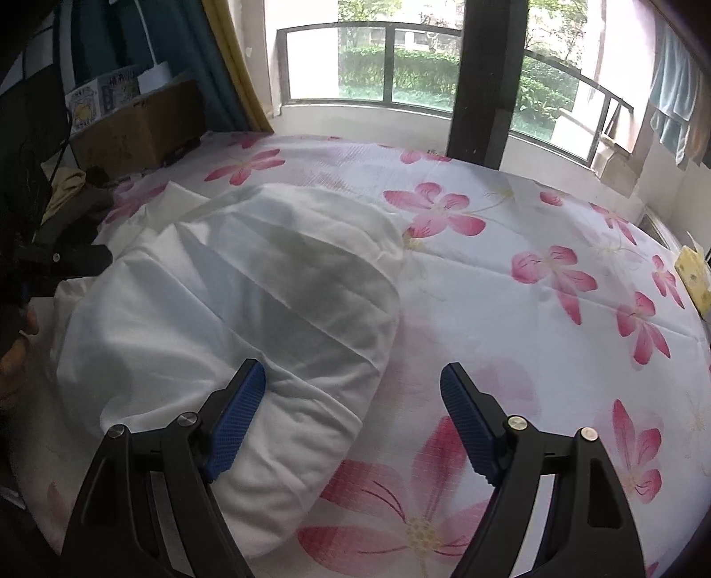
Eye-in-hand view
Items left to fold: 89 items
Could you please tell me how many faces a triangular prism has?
Five faces

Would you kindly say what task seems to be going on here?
A bundle of white fabric seems to be being handled, perhaps to fold or arrange it.

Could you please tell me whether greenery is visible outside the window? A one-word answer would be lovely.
Yes.

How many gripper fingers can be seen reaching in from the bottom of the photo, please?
There are two gripper fingers.

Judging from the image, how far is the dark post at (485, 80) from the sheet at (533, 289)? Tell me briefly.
Straight line: 32.7cm.

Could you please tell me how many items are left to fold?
89 items

